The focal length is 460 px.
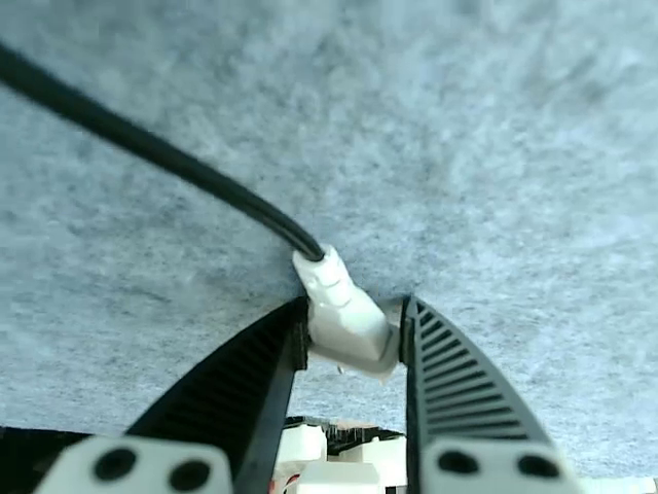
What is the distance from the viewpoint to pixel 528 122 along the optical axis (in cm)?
7.1

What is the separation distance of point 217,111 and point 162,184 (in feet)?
0.07

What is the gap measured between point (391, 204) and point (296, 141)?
23 millimetres

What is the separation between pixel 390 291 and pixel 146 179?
6.4 centimetres

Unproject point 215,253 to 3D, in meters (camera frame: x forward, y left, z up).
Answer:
(0.104, 0.025, -0.001)

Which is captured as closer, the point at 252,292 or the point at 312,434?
the point at 252,292

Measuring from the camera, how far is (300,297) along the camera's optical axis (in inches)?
4.82

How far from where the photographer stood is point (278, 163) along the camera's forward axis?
0.08m

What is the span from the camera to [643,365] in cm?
15.6

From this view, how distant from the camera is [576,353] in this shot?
0.15 m

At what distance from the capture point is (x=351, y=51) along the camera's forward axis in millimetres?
62

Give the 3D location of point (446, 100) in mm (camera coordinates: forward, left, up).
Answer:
(68, -17, 22)

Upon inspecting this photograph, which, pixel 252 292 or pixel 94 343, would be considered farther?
pixel 94 343

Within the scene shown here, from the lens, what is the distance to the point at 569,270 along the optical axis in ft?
0.35

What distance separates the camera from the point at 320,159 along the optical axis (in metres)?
0.08

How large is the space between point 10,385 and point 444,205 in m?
0.19

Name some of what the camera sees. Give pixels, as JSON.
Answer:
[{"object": "white held plug", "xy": [344, 327]}]

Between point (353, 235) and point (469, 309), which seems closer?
point (353, 235)
